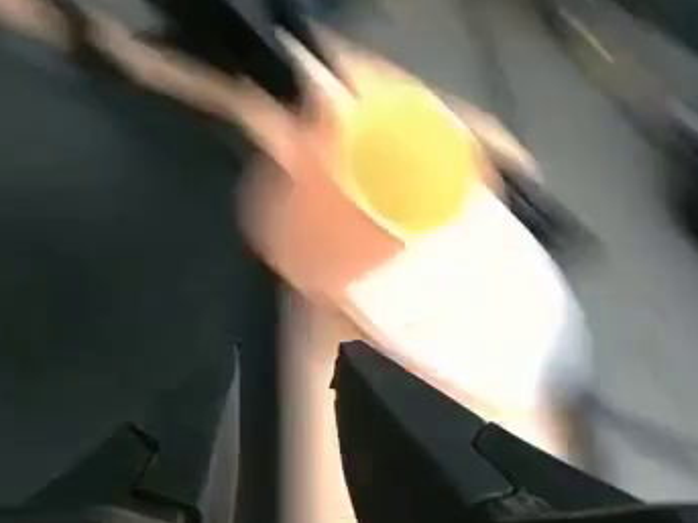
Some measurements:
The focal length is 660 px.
distance from camera to point column 473, row 389: 49.4 centimetres
point column 334, row 495 camera distance: 38.0 centimetres
depth offset point column 149, row 222 relative to point column 422, row 387: 34.9 centimetres
real distance point column 334, row 495 to point column 591, row 214: 266.3 centimetres
camera-to-point column 275, row 513 distance: 35.2 centimetres
3D dist point column 275, row 513 to point column 422, row 387: 29.4 centimetres
distance from point column 149, row 222 to point column 422, row 475: 39.6 centimetres
